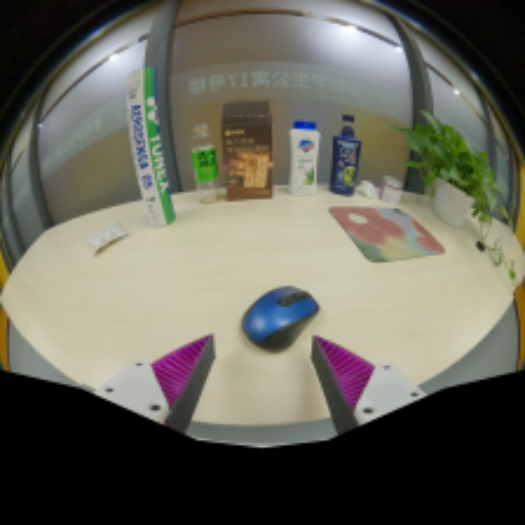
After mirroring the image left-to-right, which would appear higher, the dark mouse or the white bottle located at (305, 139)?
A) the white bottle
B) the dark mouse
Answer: A
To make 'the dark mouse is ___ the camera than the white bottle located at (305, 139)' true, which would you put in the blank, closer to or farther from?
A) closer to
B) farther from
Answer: A
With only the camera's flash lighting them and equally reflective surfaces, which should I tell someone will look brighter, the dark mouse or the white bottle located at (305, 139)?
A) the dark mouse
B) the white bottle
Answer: A
